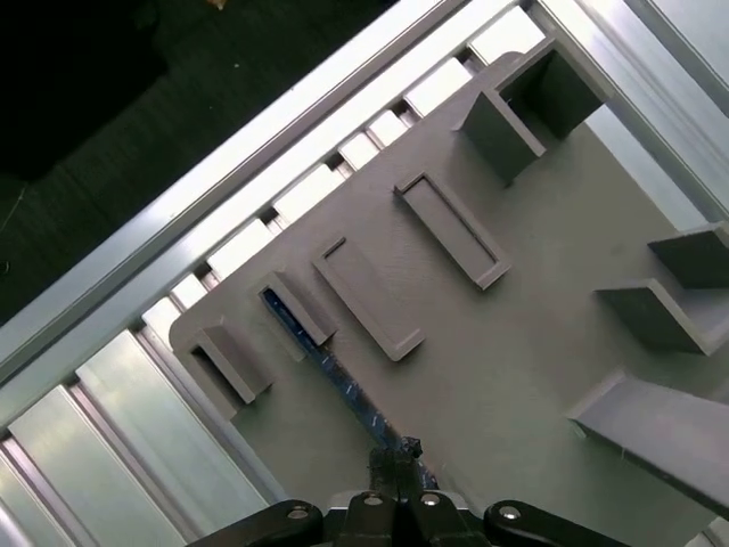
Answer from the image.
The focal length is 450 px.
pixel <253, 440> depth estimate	7.8 inches.
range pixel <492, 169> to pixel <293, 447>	6.0 inches.
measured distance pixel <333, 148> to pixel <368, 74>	1.5 inches.
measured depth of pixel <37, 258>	41.3 inches.
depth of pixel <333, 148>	8.3 inches.
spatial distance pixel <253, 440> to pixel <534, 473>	4.9 inches.
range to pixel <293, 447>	7.8 inches.
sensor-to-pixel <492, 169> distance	7.9 inches.
